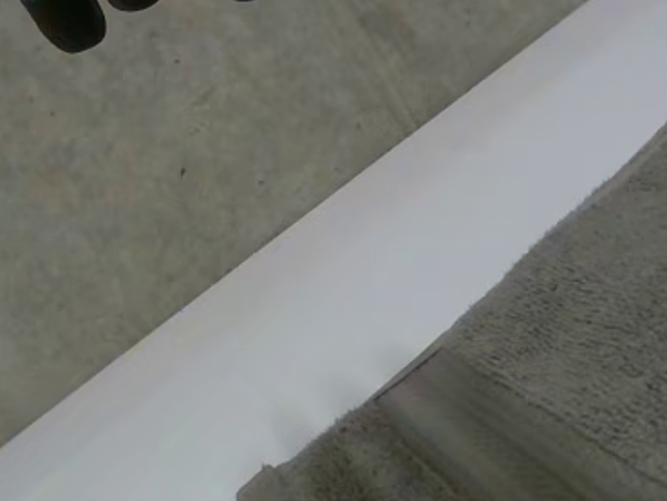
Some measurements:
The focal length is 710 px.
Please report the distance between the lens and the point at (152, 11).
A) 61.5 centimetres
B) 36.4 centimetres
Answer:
A)
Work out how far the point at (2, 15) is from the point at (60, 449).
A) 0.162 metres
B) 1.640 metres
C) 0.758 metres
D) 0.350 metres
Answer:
D)
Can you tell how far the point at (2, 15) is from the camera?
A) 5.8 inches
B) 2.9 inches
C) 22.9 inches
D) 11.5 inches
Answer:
C)
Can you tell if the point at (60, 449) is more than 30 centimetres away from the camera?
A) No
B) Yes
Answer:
B)
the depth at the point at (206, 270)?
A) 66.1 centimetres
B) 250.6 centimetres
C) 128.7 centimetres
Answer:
A)
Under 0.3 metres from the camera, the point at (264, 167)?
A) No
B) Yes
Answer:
A)
